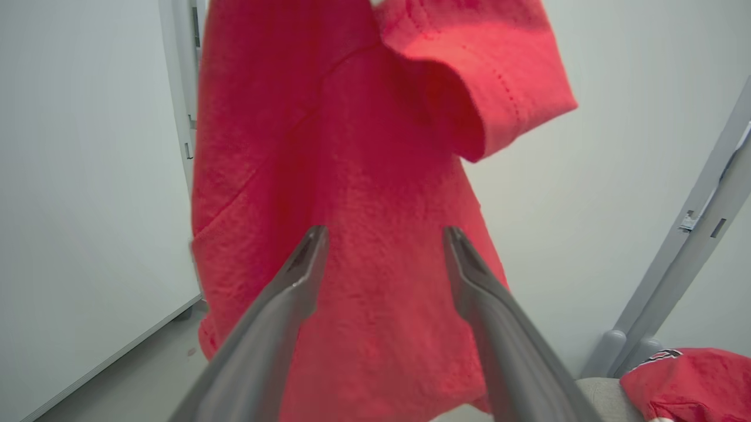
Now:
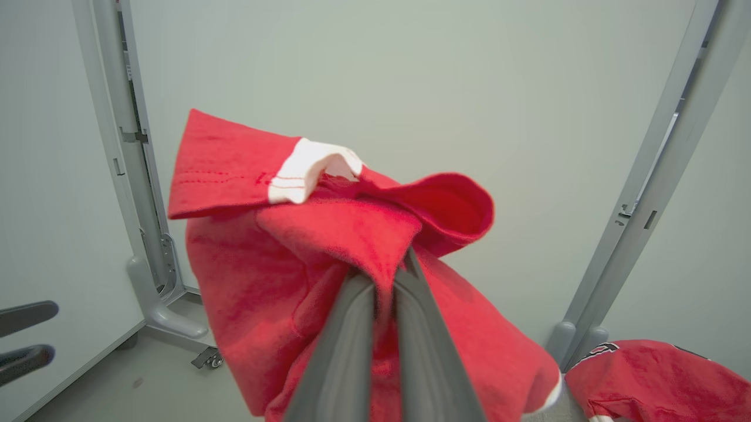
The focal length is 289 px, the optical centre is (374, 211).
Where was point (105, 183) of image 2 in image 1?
[175, 165]
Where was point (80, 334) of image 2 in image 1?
[144, 302]
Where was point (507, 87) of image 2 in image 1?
[572, 84]
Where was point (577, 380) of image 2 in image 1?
[634, 383]
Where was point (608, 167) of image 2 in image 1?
[676, 171]
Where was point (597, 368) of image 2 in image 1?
[659, 372]
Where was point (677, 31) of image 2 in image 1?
out of view
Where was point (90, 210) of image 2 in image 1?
[161, 189]
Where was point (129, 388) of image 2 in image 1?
[183, 356]
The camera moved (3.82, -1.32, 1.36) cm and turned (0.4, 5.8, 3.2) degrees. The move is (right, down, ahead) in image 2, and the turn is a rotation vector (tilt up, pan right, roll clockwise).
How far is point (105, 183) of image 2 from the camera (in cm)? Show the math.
In image 1: (175, 165)
Lens distortion: too large to triangulate
Estimated depth ≈ 53.9 cm
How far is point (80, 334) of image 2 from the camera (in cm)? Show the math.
In image 1: (144, 302)
Lens distortion: too large to triangulate
Estimated depth ≈ 53.2 cm
